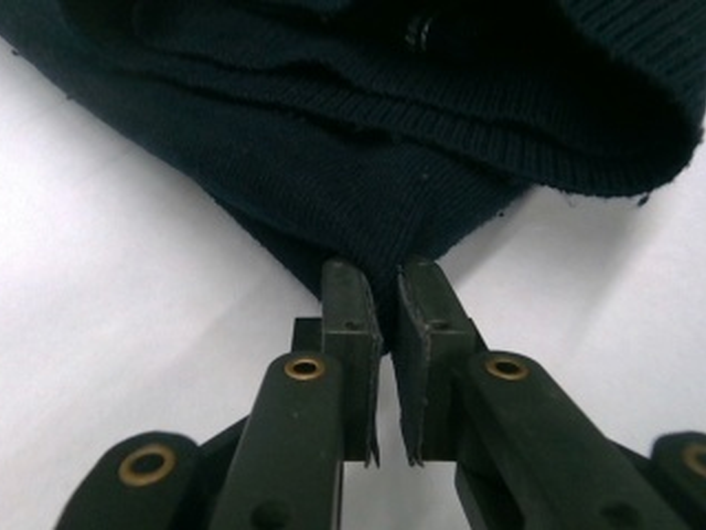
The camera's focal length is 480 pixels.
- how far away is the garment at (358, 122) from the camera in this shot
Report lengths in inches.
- 4.7 in, roughly.
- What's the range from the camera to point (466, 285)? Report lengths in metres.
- About 0.129 m from the camera.
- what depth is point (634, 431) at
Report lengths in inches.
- 4.4 in, roughly.
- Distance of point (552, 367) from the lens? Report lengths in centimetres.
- 11.9 cm from the camera.
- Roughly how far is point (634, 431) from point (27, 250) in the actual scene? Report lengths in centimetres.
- Around 16.1 cm, point to point.
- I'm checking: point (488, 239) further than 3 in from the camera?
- Yes
